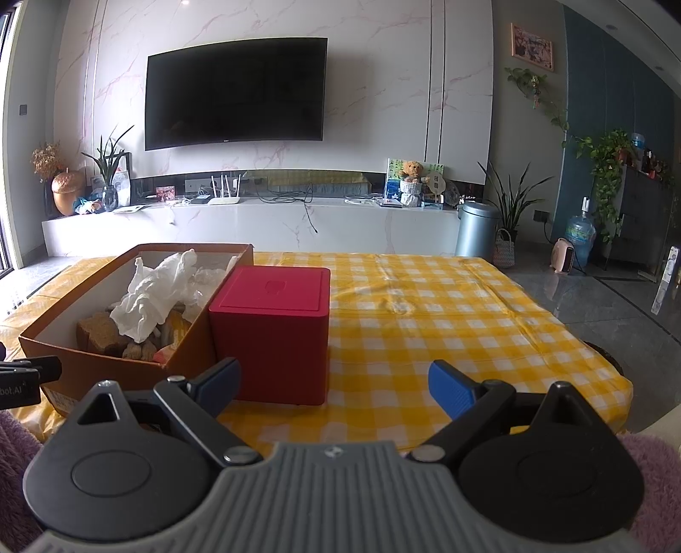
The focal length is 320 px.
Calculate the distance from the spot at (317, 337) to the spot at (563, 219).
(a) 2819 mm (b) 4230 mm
a

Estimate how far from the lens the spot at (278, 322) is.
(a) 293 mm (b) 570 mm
a

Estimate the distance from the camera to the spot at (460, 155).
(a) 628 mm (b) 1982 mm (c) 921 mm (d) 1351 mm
b

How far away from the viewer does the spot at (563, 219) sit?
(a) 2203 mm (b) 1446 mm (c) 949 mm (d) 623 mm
a

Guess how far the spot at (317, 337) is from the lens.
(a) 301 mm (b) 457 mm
a

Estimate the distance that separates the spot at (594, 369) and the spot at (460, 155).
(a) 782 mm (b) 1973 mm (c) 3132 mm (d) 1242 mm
b

